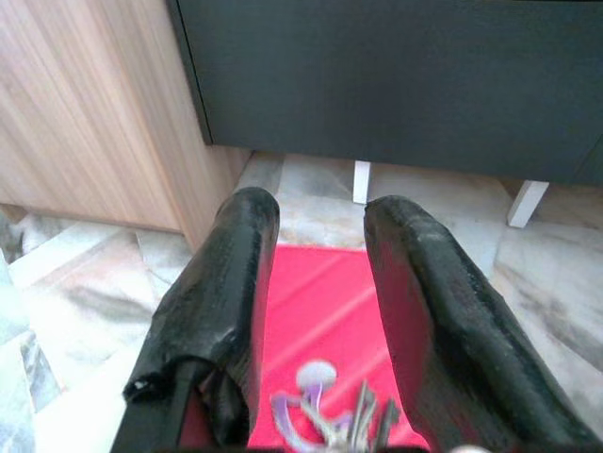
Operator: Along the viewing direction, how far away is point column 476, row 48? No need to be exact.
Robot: About 24 inches.
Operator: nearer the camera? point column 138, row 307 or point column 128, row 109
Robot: Point column 128, row 109.
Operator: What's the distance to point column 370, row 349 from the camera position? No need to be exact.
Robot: About 11 inches.
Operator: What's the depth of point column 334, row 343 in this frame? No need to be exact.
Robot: About 12 inches.
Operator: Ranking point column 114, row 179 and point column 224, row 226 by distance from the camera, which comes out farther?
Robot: Point column 114, row 179.
